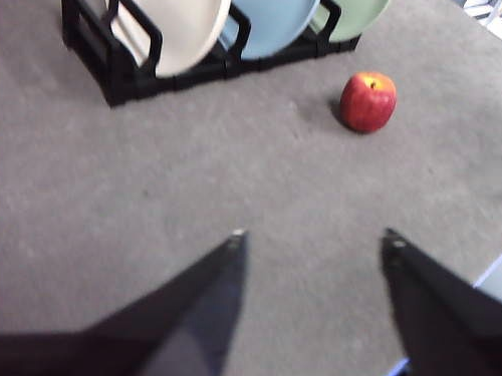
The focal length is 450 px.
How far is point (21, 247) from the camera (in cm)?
36.1
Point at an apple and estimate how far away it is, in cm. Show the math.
Position in the image: (369, 96)
Edge pixels: (367, 72), (367, 131)
Apparent size = 131 − 72 = 59 px
Actual size ≈ 7.6 cm
Distance = focal length × actual size ÷ apparent size = 450 × 7.6 ÷ 59 = 58.0 cm
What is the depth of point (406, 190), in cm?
55.6
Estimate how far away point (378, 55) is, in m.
0.77
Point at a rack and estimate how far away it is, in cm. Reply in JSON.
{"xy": [123, 79], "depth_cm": 49.2}
